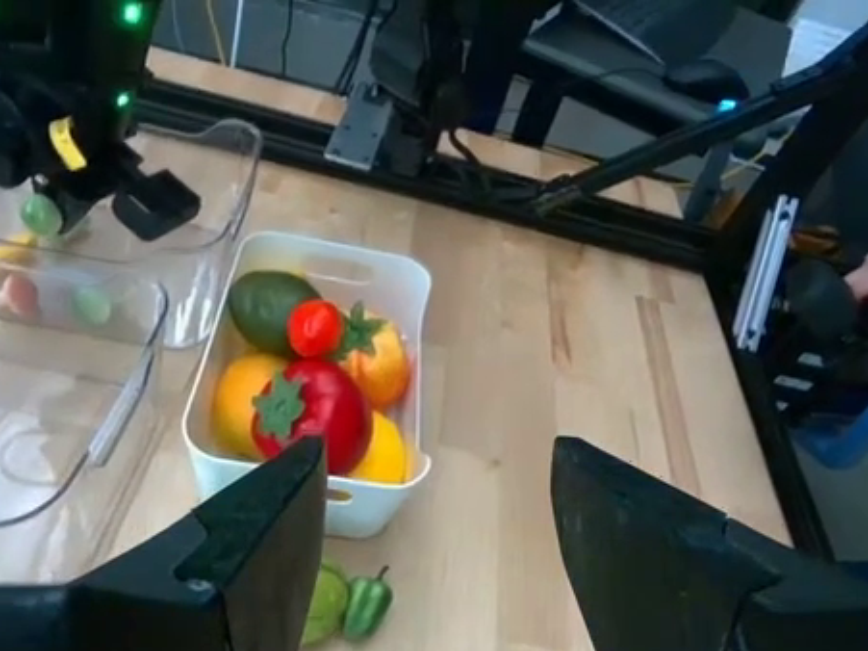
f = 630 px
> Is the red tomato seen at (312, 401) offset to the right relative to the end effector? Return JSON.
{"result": false}
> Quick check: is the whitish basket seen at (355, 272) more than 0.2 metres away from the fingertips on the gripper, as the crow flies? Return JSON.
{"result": true}
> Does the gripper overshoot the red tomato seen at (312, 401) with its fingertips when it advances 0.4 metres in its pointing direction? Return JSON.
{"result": true}
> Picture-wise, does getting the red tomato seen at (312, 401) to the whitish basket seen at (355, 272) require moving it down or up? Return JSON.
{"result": "up"}
